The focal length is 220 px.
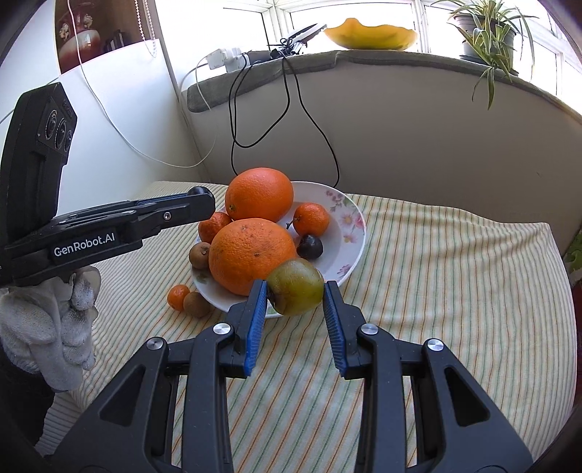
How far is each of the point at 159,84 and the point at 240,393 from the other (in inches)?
26.73

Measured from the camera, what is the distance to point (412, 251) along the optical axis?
0.656 feet

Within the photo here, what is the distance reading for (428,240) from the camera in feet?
0.670

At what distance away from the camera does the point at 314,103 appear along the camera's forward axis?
0.389 metres

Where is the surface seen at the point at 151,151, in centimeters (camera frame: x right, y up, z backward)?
(-36.9, 20.5, -47.5)

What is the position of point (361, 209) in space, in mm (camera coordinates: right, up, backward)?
(83, 25, -261)

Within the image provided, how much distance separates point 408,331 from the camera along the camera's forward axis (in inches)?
5.79

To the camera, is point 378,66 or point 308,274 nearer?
point 308,274

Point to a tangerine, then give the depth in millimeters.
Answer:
(178,297), 195 millimeters

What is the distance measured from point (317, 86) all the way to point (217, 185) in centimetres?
26.4

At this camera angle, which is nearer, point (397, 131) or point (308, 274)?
point (308, 274)

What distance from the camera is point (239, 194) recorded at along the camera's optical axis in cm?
20.9

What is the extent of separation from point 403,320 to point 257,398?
0.130 m

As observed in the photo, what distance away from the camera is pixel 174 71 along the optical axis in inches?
17.42

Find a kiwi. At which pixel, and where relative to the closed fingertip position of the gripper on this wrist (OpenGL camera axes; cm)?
(196, 304), offset (-8.9, -3.2, -5.6)

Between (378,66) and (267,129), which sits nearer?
(378,66)

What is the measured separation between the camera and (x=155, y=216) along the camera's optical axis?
9.3cm

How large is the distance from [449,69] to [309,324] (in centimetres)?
43.0

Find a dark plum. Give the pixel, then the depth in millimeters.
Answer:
[310, 246], 207 millimeters

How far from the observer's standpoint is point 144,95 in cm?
40.3

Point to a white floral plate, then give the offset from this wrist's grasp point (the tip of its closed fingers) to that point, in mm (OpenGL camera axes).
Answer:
(349,222), offset (55, 44, -85)

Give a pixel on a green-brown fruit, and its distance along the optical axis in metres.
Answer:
(297, 286), 0.110 metres
